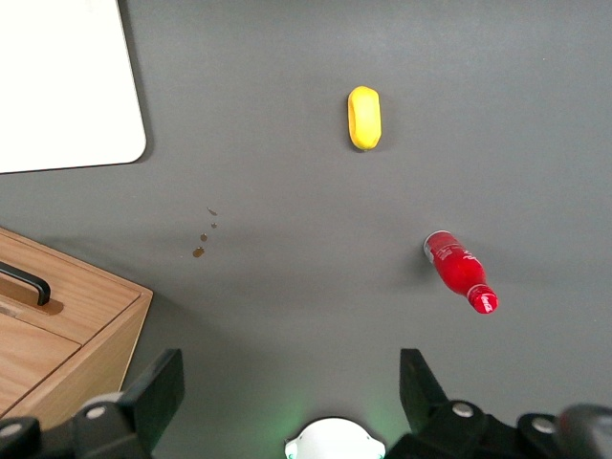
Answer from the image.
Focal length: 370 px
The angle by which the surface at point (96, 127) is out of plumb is 89°.
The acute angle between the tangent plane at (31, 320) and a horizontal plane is 90°.
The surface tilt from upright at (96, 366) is 2°.
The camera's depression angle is 73°.
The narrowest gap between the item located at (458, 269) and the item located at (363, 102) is 163 mm.
